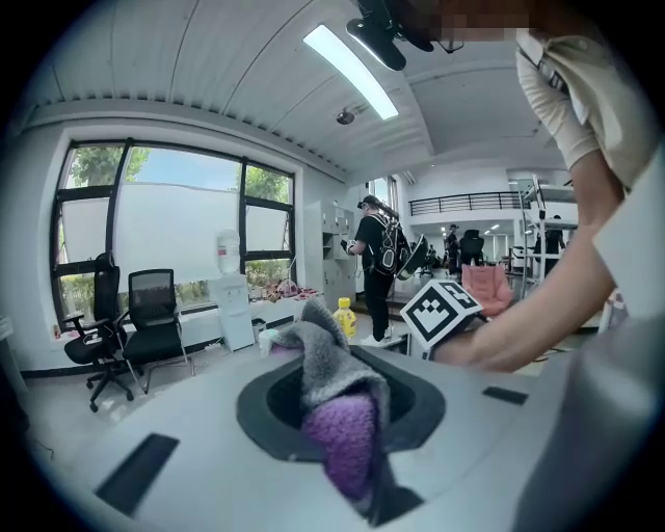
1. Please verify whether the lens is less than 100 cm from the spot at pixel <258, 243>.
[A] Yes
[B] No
B
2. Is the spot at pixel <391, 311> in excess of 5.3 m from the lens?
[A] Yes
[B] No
B
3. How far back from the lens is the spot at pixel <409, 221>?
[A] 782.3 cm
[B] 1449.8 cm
A
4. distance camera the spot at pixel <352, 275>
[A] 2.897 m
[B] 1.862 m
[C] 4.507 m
A
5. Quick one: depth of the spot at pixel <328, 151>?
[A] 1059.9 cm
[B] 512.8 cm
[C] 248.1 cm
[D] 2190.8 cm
C
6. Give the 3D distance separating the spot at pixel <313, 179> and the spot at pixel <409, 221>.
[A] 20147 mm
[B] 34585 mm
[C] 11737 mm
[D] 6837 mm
D
